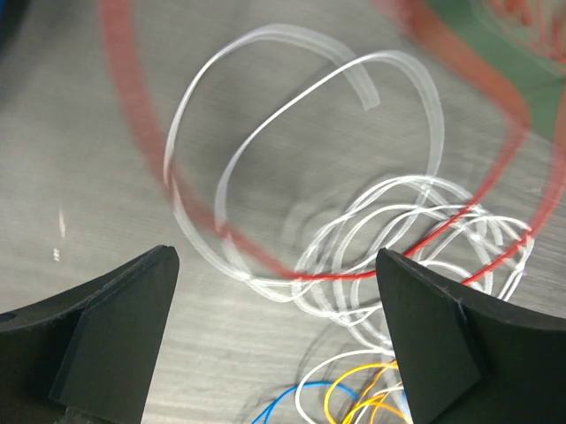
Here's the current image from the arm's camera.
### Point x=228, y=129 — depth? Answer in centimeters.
18 centimeters

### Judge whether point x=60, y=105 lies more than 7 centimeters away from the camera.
yes

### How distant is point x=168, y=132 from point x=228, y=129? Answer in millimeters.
31 millimeters

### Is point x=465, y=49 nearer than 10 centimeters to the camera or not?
no

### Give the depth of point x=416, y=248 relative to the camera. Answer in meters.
0.22 meters

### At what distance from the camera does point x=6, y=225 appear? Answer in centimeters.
17 centimeters

